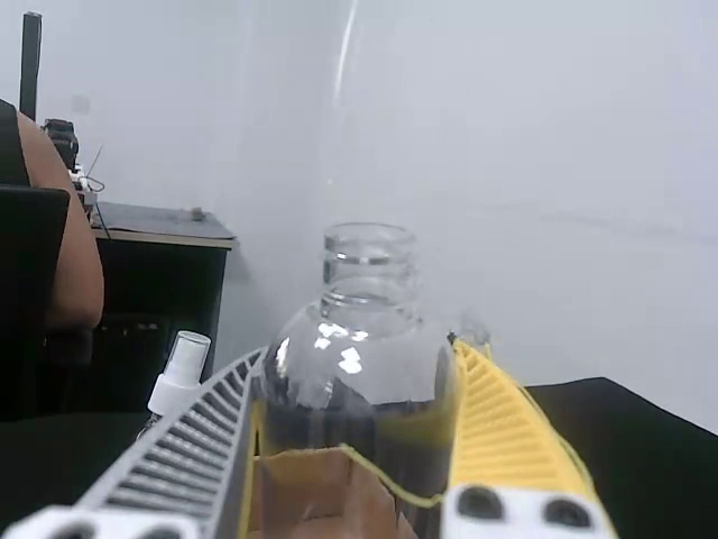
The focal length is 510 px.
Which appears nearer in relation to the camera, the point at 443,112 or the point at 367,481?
the point at 367,481

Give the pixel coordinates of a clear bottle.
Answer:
[368,264]

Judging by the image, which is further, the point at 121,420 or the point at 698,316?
the point at 698,316

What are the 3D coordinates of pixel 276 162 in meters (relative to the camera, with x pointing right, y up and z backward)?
(-0.263, 0.383, -1.915)

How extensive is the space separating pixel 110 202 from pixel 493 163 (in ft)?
5.347

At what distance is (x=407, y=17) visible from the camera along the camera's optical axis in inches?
50.49

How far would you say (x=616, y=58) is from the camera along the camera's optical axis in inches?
30.57

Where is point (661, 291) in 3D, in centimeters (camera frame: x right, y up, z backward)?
(42.1, -3.7, -68.3)

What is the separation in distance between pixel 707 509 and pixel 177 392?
48.9 cm

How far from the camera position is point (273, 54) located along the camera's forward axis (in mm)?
2039

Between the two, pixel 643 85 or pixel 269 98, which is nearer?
pixel 643 85

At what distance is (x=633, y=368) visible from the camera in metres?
0.703

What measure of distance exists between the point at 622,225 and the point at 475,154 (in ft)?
1.175

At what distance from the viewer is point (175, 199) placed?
2.114 meters

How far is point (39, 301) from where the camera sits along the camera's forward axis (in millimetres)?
631

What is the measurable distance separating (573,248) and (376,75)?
31.90 inches

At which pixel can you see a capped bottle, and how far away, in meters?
[178,376], 0.243 meters

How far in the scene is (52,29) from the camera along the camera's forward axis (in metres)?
1.863

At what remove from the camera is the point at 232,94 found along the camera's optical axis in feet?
6.796
